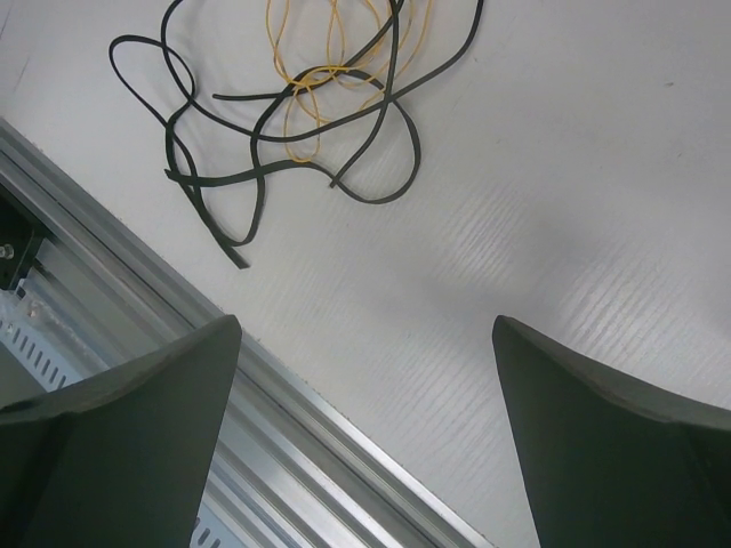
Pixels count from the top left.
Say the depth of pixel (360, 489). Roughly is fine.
Roughly 11 in from the viewpoint.
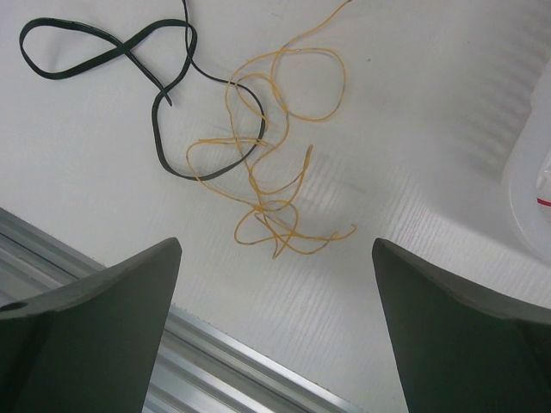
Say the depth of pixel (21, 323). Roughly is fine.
Roughly 2 in from the viewpoint.
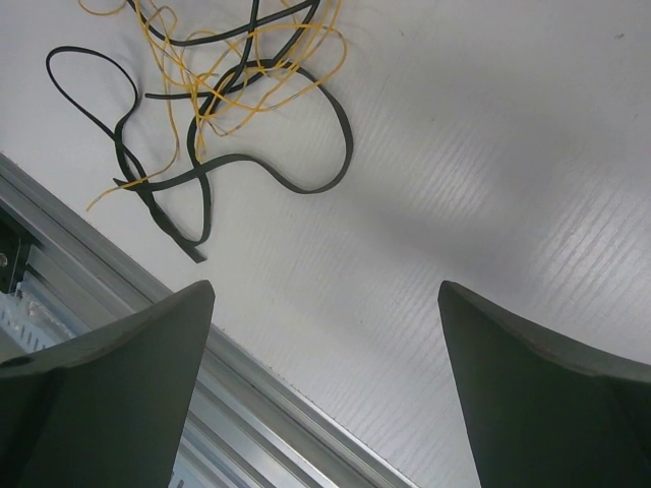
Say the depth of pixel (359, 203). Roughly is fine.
Roughly 9 in from the viewpoint.
